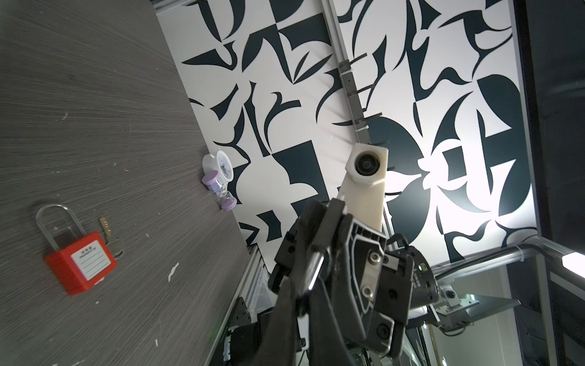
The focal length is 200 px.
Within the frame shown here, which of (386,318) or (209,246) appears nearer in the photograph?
(386,318)

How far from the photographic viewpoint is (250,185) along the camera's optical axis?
67.0cm

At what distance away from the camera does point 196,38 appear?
0.595m

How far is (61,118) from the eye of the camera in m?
0.247

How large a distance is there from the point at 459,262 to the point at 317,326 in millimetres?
864

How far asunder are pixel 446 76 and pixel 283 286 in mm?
744

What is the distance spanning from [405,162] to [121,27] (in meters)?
0.757

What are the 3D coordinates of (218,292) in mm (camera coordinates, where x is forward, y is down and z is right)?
(437, 234, -174)

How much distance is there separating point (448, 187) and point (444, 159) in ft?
0.285

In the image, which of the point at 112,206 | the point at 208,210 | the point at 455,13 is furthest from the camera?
the point at 455,13

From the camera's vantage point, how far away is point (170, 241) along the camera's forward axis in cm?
35.3

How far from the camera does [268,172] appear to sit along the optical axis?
2.172 ft

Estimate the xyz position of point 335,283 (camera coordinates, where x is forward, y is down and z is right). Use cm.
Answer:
(10.0, 4.9, 1.7)

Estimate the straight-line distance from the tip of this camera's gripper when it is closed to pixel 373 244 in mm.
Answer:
68

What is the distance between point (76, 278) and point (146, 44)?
17.99 inches

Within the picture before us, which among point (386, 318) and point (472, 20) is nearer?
point (386, 318)

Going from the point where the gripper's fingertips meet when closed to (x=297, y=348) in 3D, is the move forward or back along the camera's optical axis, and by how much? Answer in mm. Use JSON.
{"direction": "back", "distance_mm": 33}

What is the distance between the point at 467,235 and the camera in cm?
68.5

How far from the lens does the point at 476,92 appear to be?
1.989 ft

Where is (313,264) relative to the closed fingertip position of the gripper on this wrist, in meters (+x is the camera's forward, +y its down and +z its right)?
(-0.007, -0.015, 0.007)

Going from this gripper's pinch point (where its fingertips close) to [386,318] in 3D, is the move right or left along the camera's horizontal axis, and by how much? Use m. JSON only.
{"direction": "right", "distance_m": 0.055}

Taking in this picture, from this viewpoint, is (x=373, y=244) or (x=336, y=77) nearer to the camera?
(x=373, y=244)

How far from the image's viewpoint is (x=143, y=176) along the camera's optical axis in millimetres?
339

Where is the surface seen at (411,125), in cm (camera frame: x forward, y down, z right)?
(62.7, -14.1, 34.2)

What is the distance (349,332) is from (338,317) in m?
0.013

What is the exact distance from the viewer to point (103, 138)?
29.0 centimetres

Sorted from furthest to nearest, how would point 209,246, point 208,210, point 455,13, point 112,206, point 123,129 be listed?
point 455,13
point 208,210
point 209,246
point 123,129
point 112,206
